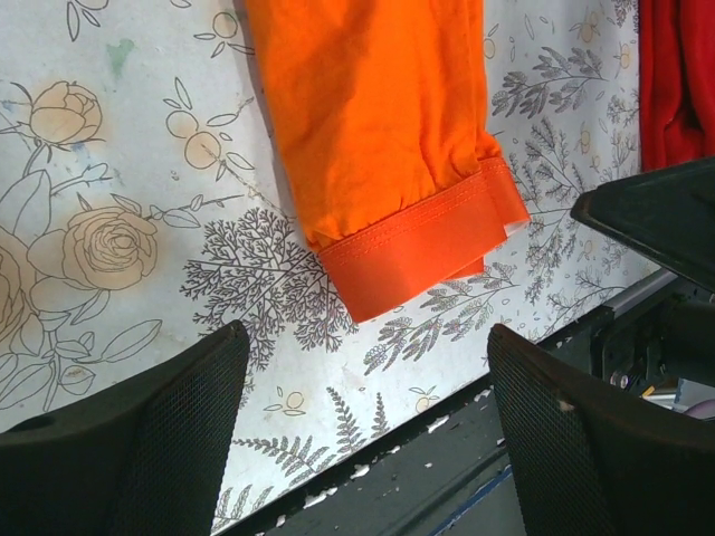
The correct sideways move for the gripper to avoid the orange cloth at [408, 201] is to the left.
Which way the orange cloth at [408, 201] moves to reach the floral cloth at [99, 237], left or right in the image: left.
